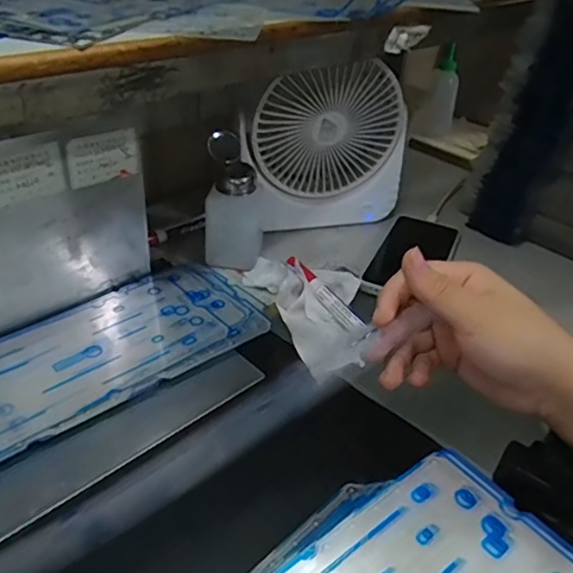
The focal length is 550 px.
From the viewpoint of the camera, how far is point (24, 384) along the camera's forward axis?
16.17 inches

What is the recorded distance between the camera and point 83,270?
19.28 inches

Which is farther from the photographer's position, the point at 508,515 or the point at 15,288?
the point at 15,288

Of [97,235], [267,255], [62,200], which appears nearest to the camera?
[62,200]

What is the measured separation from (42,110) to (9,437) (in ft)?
0.708

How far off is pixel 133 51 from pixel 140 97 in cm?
2.8

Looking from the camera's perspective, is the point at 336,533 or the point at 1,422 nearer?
the point at 336,533

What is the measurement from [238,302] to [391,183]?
0.863ft

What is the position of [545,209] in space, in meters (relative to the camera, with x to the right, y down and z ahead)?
(0.292, -0.087, 0.624)

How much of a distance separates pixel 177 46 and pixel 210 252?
267mm

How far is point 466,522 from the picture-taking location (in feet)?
1.039

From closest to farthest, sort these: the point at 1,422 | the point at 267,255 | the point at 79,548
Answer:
the point at 79,548, the point at 1,422, the point at 267,255

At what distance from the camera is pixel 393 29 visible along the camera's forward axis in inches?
17.87

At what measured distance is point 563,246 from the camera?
63.4cm

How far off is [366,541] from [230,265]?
33.2cm

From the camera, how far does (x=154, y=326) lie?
47.2cm

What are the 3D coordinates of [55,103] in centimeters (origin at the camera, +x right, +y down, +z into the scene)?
(-12.2, -9.7, 29.2)

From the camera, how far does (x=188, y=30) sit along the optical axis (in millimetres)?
328

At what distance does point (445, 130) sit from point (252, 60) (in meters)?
0.671

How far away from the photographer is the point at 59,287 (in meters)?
0.486

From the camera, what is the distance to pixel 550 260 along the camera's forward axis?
64.9cm

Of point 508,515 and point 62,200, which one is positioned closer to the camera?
point 508,515

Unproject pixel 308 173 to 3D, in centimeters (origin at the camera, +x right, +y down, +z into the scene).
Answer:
(2.5, -12.9, 63.4)
